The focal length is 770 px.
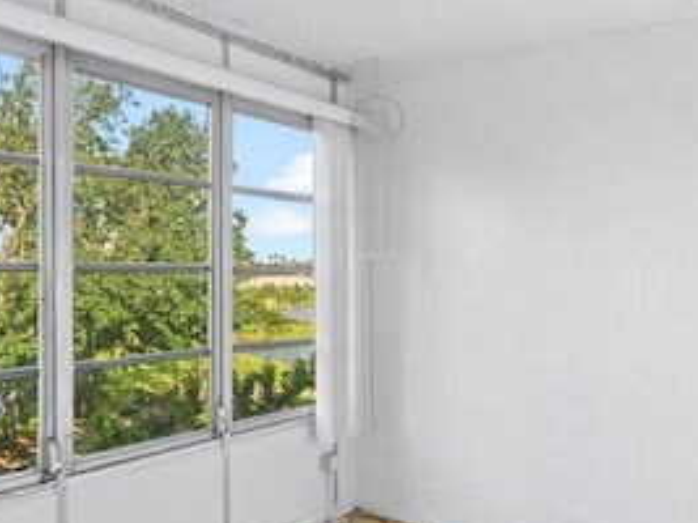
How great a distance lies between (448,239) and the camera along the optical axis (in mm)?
4647

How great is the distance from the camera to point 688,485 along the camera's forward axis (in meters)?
4.08

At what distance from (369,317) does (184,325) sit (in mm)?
1441

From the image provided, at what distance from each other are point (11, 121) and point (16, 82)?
164 mm

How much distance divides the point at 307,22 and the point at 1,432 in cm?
242

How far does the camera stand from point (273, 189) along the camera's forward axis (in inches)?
173

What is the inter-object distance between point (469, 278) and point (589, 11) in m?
1.49

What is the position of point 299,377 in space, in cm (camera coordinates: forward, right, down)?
(457, -32, 69)

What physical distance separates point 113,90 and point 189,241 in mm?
854

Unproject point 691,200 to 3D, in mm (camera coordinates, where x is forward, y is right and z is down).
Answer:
(4060, 1531, -287)

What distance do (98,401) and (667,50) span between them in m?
3.15

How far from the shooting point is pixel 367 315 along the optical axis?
485 cm

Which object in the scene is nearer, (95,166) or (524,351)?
(95,166)

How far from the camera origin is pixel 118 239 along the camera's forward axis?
3.35 metres

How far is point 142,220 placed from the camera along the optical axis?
11.4 feet

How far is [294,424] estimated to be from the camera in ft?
14.5

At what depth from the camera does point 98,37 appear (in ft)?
9.70

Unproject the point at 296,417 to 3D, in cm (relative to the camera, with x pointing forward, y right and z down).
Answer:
(447, -33, 90)

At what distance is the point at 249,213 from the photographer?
166 inches

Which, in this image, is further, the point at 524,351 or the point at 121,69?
the point at 524,351

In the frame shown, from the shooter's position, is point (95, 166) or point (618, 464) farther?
point (618, 464)
